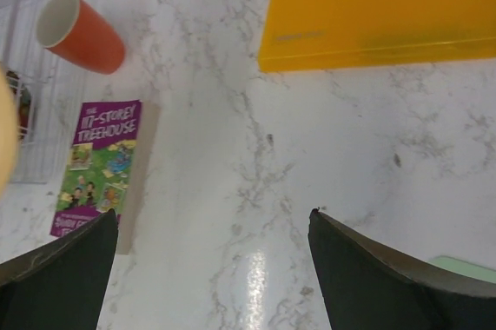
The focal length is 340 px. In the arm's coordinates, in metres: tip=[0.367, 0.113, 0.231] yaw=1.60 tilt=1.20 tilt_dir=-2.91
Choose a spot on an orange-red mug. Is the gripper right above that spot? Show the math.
Orange-red mug: pixel (79, 31)
Spot straight below the gripper: (313, 247)
Error right in the picture ≈ -0.248 m
Error up in the picture ≈ 0.271 m
Picture right, in the arm's axes = (cos(yaw), sin(yaw)) = (cos(1.60), sin(1.60)) = (-0.029, 1.000)
Picture up, in the arm's axes = (-sin(yaw), cos(yaw)) = (-1.000, -0.029)
Move = error right × picture right + error up × picture up = -0.248 × (-0.029, 1.000) + 0.271 × (-1.000, -0.029) = (-0.264, -0.256) m
New position = tip + move = (0.367, 0.113) + (-0.264, -0.256) = (0.103, -0.143) m
Distance to move = √((-0.264)² + (-0.256)²) = 0.368 m
Lined up (within 0.02 m)? 0.368 ≥ 0.02, so no
